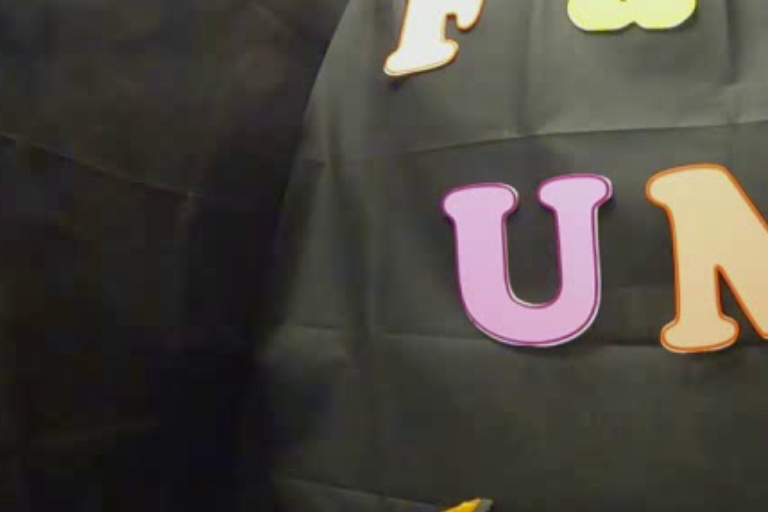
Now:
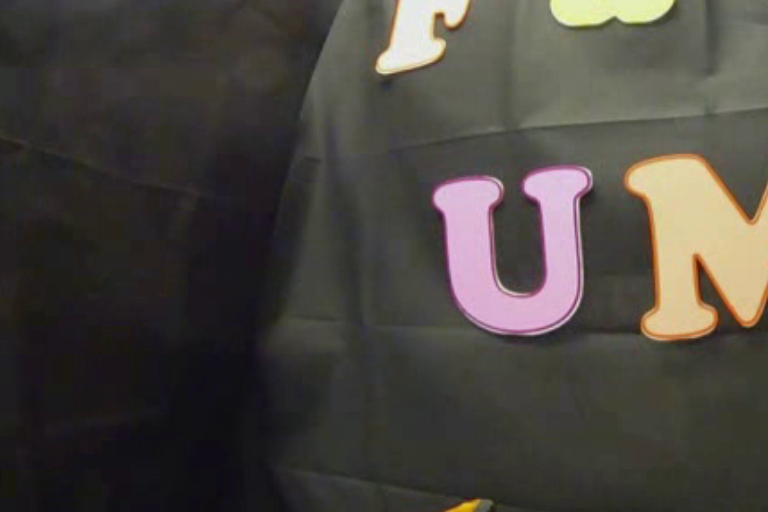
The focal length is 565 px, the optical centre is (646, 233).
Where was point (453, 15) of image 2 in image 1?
[466, 16]
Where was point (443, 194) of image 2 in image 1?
[453, 200]
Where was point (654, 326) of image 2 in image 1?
[673, 338]
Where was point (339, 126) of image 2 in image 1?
[344, 128]
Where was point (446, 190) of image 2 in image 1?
[457, 197]
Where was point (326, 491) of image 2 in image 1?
[329, 503]
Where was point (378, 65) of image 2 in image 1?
[387, 66]
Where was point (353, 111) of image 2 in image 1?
[360, 114]
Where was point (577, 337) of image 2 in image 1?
[592, 349]
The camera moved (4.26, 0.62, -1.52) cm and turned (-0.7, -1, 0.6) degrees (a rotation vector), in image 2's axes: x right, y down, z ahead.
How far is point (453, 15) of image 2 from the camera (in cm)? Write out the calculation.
Same point in image 1: (466, 16)
Lens distortion: too large to triangulate
Depth by eye ≈ 98.1 cm
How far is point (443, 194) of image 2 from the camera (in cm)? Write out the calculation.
Same point in image 1: (453, 200)
Lens distortion: too large to triangulate
Depth by eye ≈ 92.4 cm
